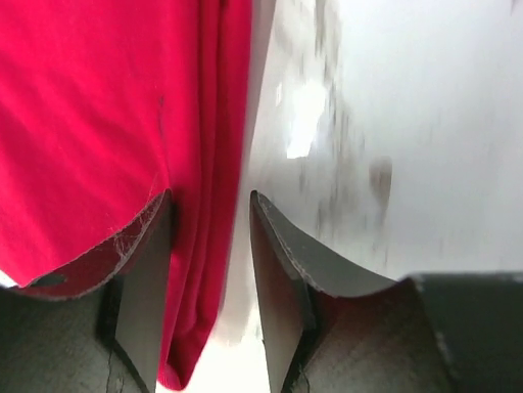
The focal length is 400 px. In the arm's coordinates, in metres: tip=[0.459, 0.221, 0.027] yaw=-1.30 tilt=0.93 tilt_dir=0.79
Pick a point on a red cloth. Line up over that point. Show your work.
Red cloth: at (93, 18)
Where the gripper would land: (210, 204)
Offset right in the image ≈ -0.049 m
Offset up in the image ≈ 0.072 m
Image right, in the arm's axes = (cos(yaw), sin(yaw)) = (cos(-1.30), sin(-1.30)) = (0.267, -0.964)
Image up, in the arm's axes = (-sin(yaw), cos(yaw)) = (0.964, 0.267)
Move = offset right × image right + offset up × image up = -0.049 × (0.267, -0.964) + 0.072 × (0.964, 0.267) = (0.056, 0.066) m
Target = tip + move = (0.459, 0.221) + (0.056, 0.066) = (0.515, 0.287) m
Distance to move = √(0.056² + 0.066²) = 0.087 m
Lined up before the move (within 0.02 m)? 0.087 ≥ 0.02, so no
